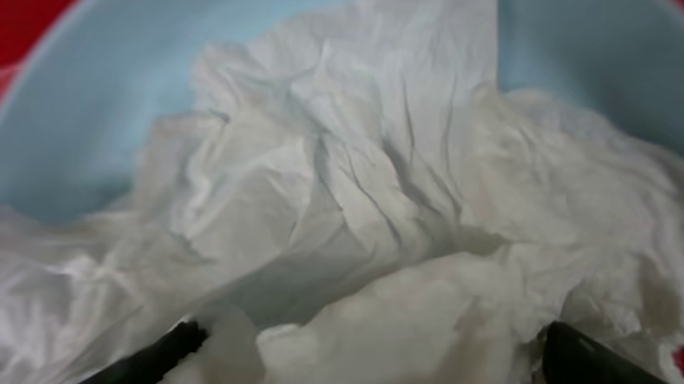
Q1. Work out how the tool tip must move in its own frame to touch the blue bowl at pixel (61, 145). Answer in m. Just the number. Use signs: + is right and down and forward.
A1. [-0.074, -0.046, 0.016]

